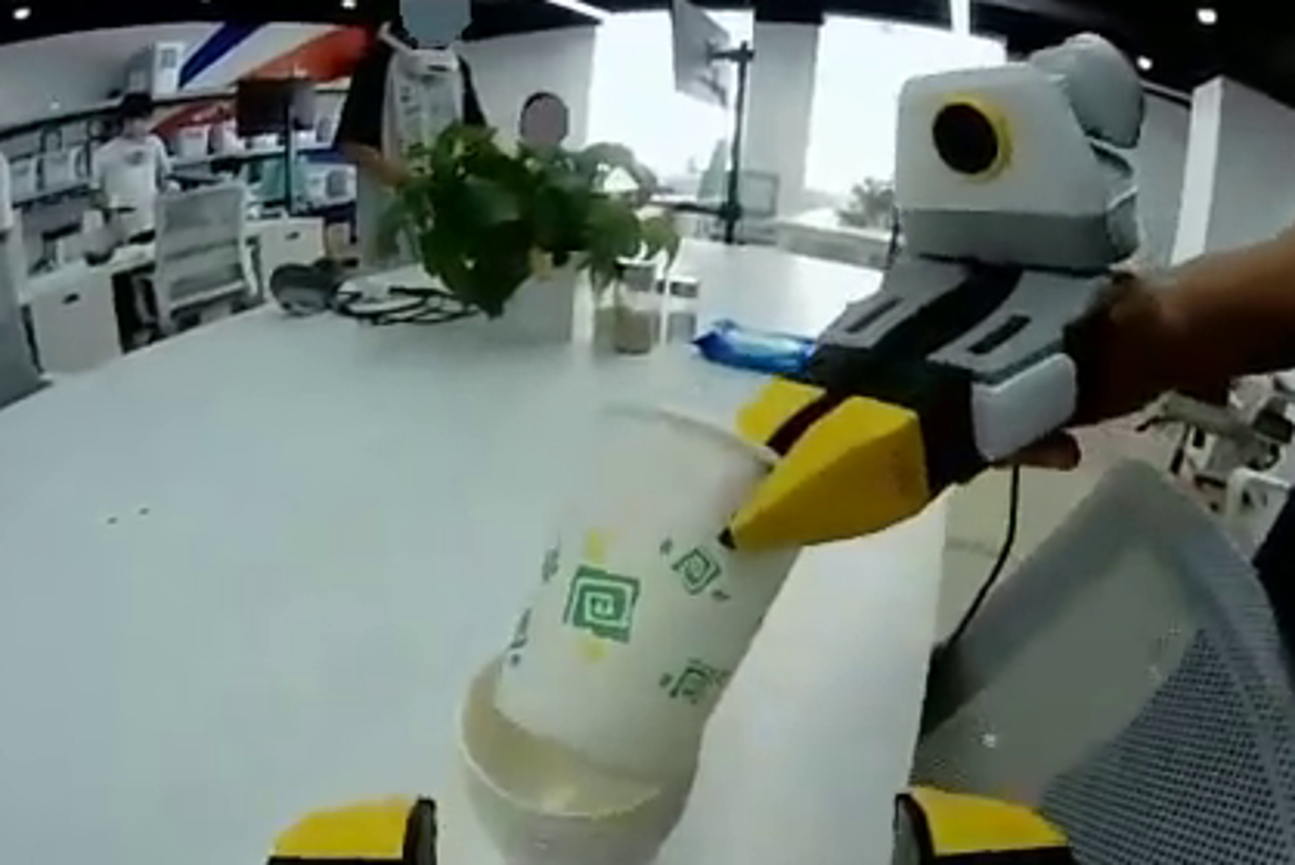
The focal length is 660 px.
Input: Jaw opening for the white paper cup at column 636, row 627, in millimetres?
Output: 54 mm
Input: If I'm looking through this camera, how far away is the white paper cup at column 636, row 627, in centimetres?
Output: 14.9 cm
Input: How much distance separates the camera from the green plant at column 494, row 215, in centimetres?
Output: 71.3 cm
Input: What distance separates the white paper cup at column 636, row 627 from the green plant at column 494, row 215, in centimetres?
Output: 69.8 cm
